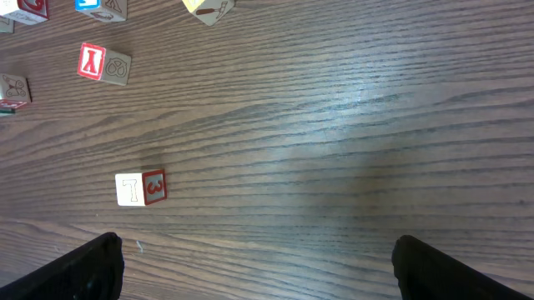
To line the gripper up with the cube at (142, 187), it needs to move 10.7 cm left.
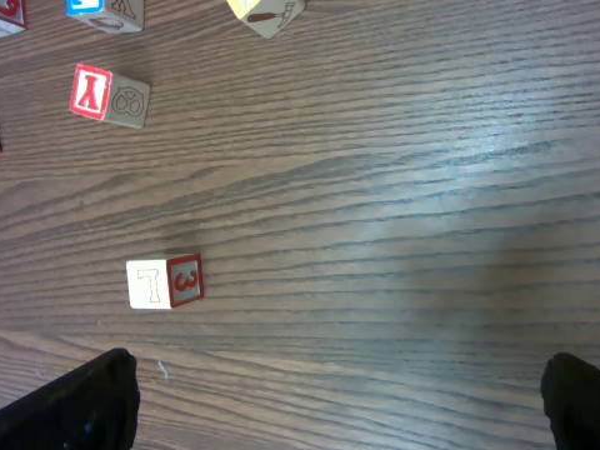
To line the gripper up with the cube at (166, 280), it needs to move 10.7 cm left.
